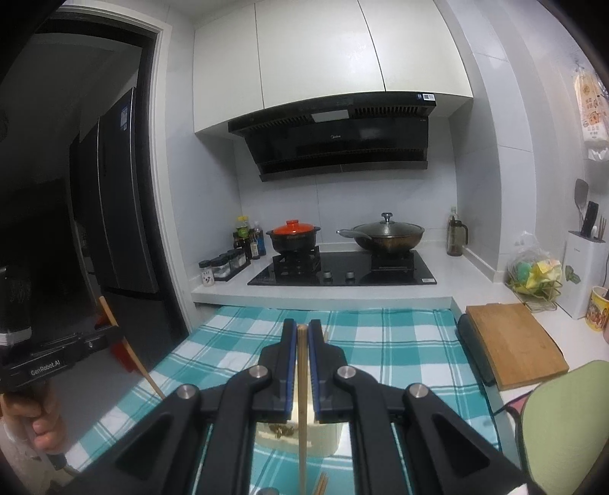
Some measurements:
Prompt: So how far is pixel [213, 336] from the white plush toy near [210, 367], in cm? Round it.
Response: Can't see any white plush toy

